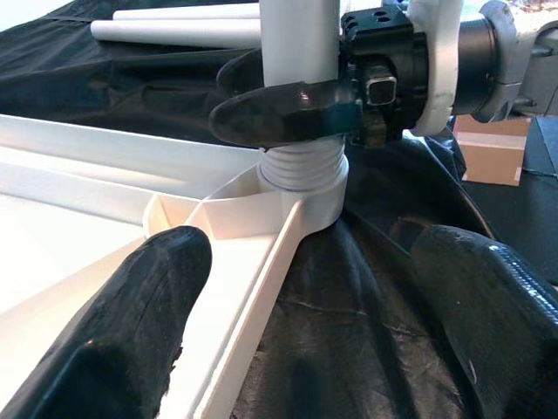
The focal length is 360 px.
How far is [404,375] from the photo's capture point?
0.15m

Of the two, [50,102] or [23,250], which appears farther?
[50,102]

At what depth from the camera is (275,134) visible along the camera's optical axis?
0.16 m

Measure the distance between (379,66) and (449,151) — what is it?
12.0 centimetres

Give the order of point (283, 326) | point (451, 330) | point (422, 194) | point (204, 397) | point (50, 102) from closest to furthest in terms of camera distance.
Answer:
point (451, 330) → point (204, 397) → point (283, 326) → point (422, 194) → point (50, 102)

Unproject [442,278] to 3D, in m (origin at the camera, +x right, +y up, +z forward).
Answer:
(0.040, -0.017, 0.089)

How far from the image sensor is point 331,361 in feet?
0.52

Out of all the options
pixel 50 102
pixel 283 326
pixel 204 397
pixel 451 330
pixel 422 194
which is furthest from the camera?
pixel 50 102

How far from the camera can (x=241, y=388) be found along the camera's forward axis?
153 mm

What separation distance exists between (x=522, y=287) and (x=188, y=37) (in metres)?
0.51

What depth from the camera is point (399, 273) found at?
0.19m

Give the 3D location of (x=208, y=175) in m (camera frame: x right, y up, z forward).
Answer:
(-0.048, 0.023, 0.233)

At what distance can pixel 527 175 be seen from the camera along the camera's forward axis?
44.73 inches

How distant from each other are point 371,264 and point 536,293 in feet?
0.43

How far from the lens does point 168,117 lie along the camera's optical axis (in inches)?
13.51

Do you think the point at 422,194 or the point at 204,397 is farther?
the point at 422,194

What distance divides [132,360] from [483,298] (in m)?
0.07

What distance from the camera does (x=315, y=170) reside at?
0.19 metres

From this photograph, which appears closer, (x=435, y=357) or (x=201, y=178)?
(x=435, y=357)

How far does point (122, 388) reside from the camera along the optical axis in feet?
0.20

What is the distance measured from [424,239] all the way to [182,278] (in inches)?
2.52

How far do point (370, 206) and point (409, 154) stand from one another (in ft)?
0.18

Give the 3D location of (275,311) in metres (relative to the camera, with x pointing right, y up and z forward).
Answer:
(-0.003, -0.051, 0.180)
